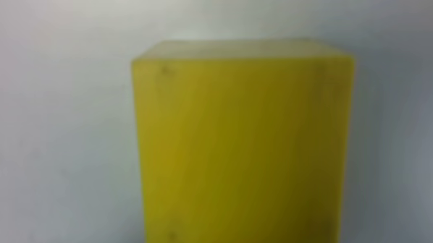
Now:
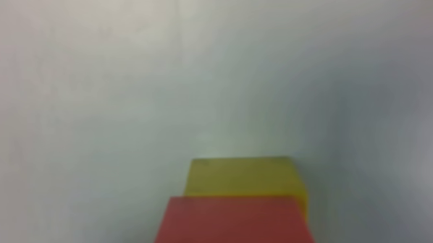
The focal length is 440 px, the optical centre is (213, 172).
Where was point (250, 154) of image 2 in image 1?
[262, 24]
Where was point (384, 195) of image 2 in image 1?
out of view
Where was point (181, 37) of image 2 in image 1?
out of view
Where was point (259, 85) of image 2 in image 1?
out of view
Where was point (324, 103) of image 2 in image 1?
out of view
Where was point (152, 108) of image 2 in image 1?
out of view
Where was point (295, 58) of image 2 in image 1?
out of view
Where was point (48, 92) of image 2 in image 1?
out of view
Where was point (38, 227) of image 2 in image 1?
out of view
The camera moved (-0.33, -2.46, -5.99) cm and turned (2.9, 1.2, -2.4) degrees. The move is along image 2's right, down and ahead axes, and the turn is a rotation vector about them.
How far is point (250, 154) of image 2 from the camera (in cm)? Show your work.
In image 1: (262, 24)
Lens distortion: small
Without the rotation = (262, 24) rotated by (-2.9, -1.2, 2.4) degrees = (258, 51)
Parallax in y = 51 − 154 = -103 px
Pixels from centre = 51 − 172 = -121 px
Depth = (focal length × move down − pixels from centre × move ahead) ÷ parallax = (440 × (-2.46) − (-121) × (-5.99)) ÷ (-103) = (-1082.4 − 724.79) ÷ (-103) = -1807.19 ÷ (-103) = 17.5 cm
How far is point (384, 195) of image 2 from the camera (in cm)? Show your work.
In image 1: out of view, so can't triangulate
Depth by eye ≈ 18.0 cm
